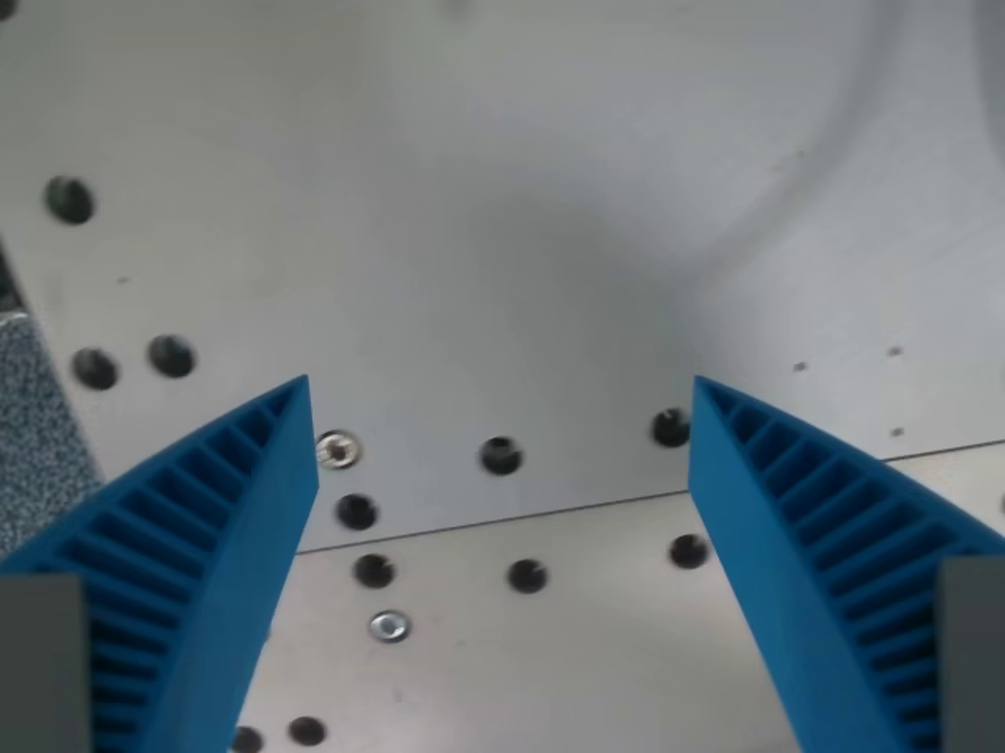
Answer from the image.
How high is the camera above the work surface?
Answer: about 0.340 m
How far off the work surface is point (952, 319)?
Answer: about 0.000 m
